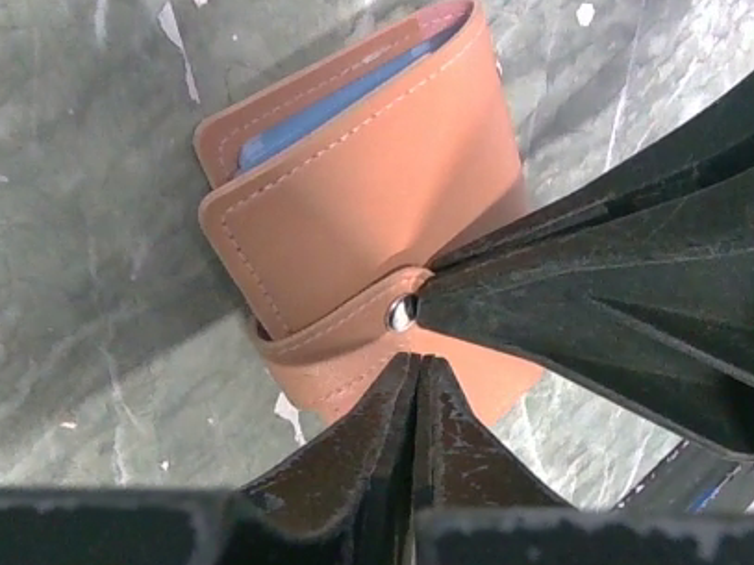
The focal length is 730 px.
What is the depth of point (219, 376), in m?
0.163
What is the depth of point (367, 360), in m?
0.163
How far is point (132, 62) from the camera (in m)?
0.128
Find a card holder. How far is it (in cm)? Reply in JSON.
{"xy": [334, 221], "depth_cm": 14.6}
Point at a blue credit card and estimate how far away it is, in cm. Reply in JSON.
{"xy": [286, 134], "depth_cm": 14.4}
